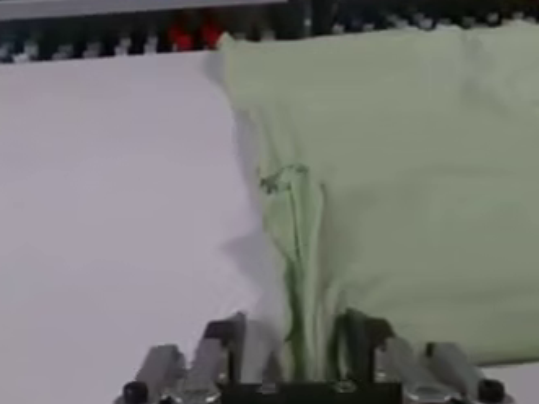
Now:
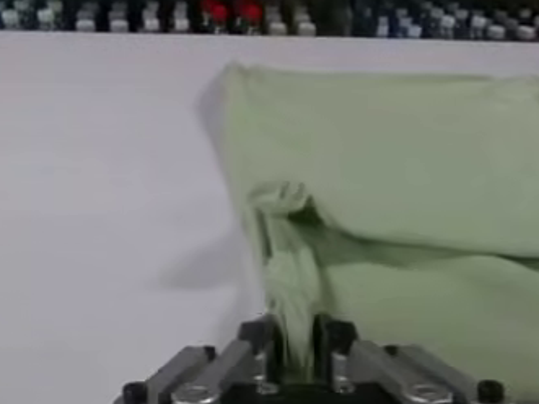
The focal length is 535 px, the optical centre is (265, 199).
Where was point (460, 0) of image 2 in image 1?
[425, 11]
